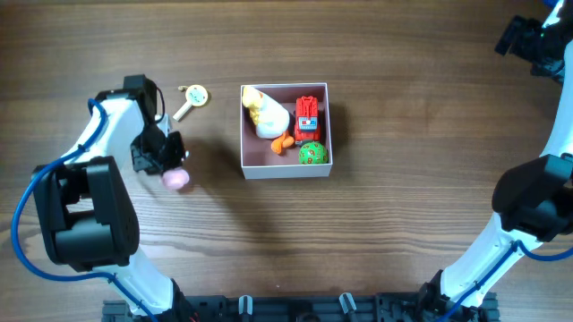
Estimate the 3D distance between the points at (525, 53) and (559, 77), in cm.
7.0
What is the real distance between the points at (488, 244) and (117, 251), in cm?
49.8
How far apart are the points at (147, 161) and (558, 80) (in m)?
0.758
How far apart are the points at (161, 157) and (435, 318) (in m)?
0.590
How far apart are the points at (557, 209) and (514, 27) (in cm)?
36.0
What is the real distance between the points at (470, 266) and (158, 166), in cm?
58.2
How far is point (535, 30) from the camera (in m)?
0.686
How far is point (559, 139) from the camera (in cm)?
49.0
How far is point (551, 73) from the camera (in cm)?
69.0
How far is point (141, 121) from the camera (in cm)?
64.6
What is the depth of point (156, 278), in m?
0.643
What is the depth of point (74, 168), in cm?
48.6
